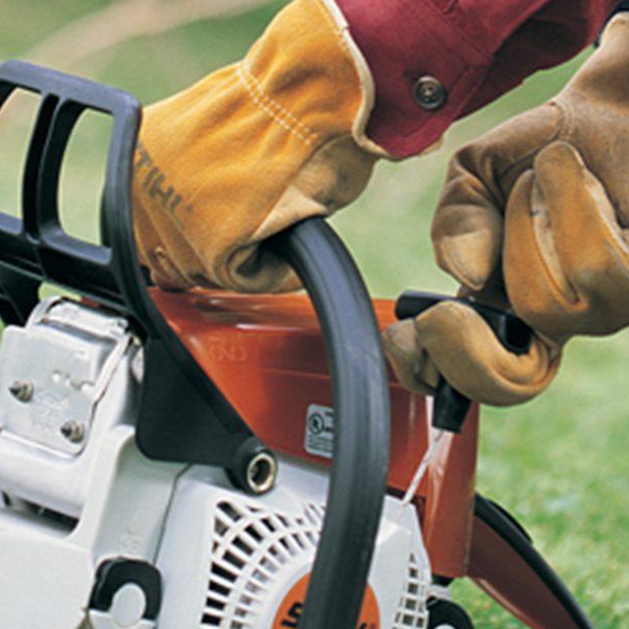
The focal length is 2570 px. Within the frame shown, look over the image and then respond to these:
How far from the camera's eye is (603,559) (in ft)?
17.9

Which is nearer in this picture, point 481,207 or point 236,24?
point 481,207

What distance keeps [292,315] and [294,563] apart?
0.48 meters

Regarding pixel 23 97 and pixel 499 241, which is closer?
pixel 499 241

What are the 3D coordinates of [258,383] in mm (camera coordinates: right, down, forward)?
(-63, 77, 2871)

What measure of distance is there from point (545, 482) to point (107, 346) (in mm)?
4030

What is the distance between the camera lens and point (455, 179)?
9.91ft

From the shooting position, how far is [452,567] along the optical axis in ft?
10.2

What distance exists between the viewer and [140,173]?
2727 millimetres

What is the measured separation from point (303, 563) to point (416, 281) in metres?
9.39

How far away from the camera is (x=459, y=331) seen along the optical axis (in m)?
2.73

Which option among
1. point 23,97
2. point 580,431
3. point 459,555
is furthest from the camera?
point 23,97

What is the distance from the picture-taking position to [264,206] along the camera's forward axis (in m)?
2.60

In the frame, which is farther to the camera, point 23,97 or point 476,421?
point 23,97

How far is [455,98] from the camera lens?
2560mm

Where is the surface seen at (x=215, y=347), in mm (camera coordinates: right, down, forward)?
(-108, 36, 2802)

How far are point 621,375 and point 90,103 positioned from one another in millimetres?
8310

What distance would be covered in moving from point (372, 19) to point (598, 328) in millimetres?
507

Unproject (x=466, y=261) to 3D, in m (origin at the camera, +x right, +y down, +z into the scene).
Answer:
(0.17, -0.06, 2.89)

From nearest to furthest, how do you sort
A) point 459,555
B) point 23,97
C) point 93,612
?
point 93,612
point 459,555
point 23,97

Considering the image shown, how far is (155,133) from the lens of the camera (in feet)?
8.93

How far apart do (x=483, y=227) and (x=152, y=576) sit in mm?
592

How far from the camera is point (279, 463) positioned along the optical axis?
2920 mm
